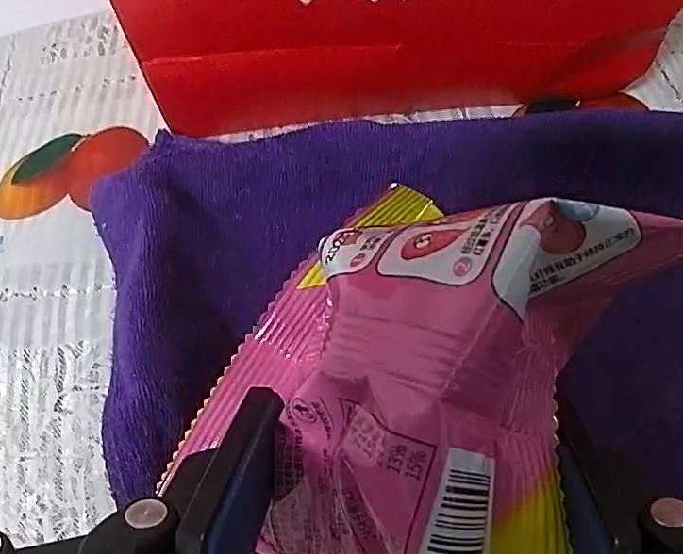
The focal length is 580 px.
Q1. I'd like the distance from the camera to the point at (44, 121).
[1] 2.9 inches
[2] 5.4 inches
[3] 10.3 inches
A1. 3

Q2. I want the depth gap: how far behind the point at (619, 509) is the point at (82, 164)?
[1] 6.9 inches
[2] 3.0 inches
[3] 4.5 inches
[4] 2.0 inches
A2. 1

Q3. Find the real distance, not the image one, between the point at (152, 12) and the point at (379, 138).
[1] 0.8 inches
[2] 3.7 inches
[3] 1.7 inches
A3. 2

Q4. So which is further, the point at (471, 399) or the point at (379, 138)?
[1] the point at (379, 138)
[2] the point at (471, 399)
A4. 1

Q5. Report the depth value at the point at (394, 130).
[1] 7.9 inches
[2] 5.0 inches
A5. 1

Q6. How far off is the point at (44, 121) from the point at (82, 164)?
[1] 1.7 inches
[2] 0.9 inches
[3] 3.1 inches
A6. 1

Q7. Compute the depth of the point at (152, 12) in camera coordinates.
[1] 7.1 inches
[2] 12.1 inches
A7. 1

